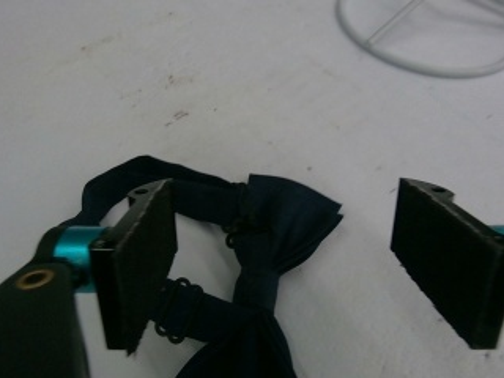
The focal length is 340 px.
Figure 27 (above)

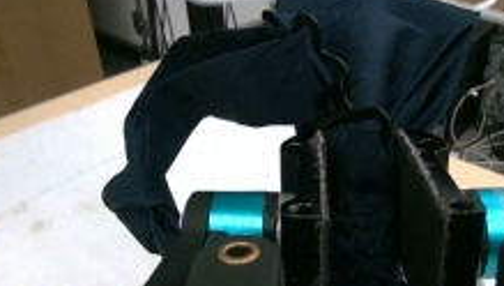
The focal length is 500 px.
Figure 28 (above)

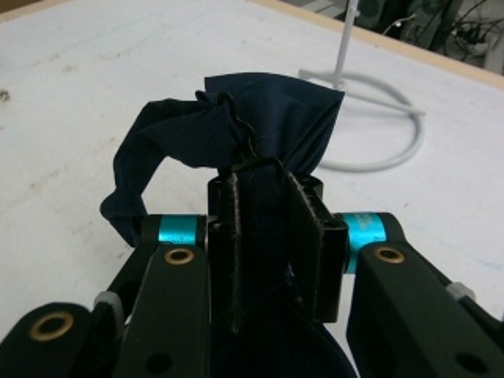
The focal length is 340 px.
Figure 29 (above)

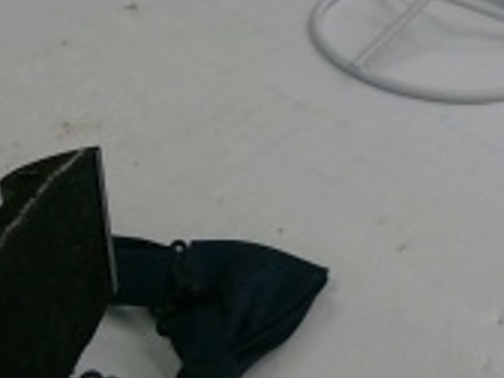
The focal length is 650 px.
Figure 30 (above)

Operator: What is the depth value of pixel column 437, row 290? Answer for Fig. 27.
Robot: 0.087 m
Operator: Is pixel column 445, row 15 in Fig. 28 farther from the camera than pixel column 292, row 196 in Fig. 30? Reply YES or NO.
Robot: NO
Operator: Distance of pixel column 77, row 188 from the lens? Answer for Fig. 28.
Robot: 0.482 m
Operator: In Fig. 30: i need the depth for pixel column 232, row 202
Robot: 0.253 m
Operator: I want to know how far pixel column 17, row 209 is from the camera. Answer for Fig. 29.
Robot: 0.230 m
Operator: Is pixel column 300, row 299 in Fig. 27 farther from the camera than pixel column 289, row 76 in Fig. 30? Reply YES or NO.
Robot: NO
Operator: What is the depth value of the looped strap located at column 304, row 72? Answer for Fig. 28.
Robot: 0.117 m
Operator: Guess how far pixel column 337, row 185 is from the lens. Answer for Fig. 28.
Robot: 0.105 m
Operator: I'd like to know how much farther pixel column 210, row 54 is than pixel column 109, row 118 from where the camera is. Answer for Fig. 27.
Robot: 0.033 m
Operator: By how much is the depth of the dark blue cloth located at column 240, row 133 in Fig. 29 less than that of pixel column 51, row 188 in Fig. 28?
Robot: 0.365 m
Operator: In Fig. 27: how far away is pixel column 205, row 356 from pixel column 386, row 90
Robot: 0.188 m
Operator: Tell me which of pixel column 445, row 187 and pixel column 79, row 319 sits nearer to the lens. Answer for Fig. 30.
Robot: Pixel column 79, row 319
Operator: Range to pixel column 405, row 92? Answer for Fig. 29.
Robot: 0.336 m
